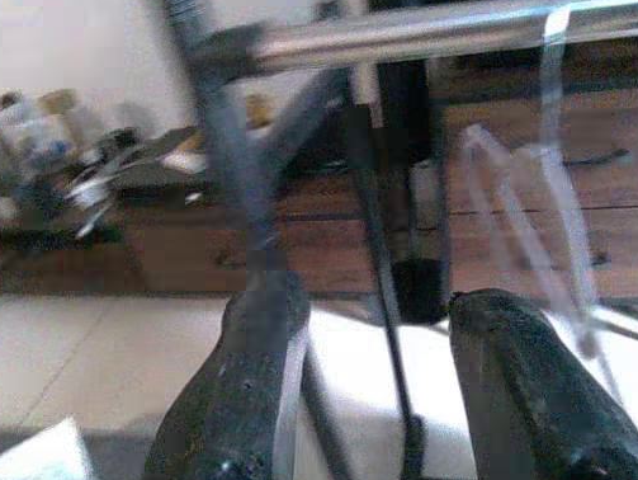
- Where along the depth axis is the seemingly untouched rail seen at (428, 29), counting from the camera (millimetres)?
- About 217 millimetres.
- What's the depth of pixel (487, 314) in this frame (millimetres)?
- 85 millimetres, roughly.
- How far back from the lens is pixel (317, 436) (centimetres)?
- Estimated at 44.5 centimetres.
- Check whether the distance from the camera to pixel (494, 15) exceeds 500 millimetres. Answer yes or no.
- no
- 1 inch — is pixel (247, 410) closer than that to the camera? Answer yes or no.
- no
